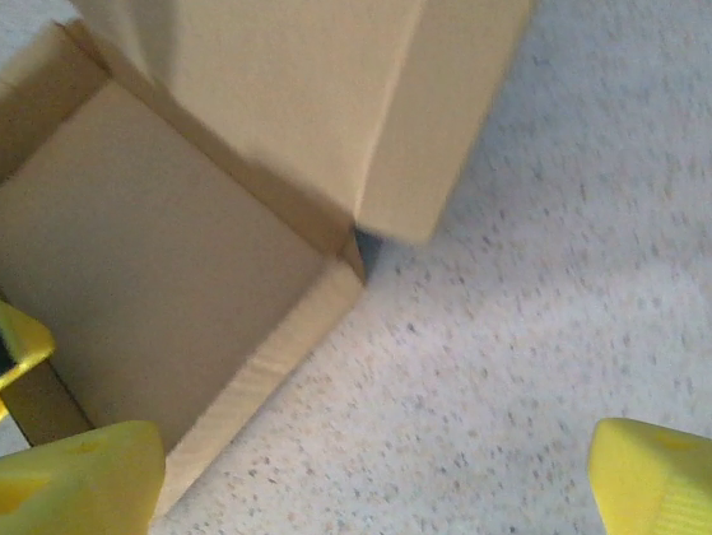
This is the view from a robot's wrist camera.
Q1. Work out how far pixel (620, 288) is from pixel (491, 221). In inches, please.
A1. 2.7

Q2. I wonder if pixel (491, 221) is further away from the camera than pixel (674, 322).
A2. Yes.

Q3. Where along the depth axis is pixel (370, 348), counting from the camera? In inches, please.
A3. 10.1

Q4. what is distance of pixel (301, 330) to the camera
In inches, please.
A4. 9.4

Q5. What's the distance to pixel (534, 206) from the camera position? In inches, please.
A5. 9.9

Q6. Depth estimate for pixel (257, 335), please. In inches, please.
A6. 10.9

